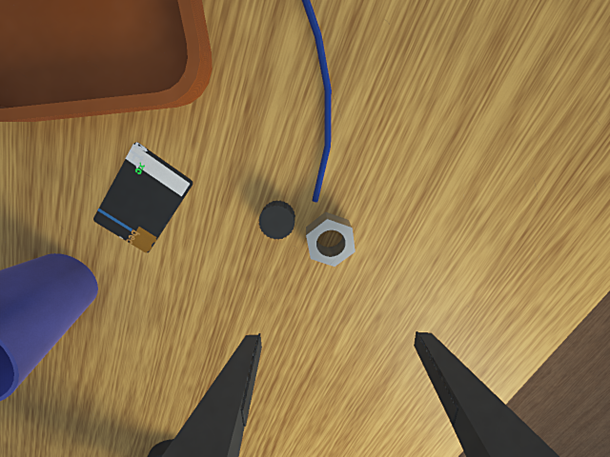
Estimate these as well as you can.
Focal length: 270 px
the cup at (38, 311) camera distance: 20 cm.
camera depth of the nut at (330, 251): 24 cm.
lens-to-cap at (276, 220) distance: 22 cm.
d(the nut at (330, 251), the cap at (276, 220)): 6 cm.
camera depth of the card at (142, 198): 23 cm.
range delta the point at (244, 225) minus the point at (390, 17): 5 cm.
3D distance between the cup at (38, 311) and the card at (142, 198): 11 cm.
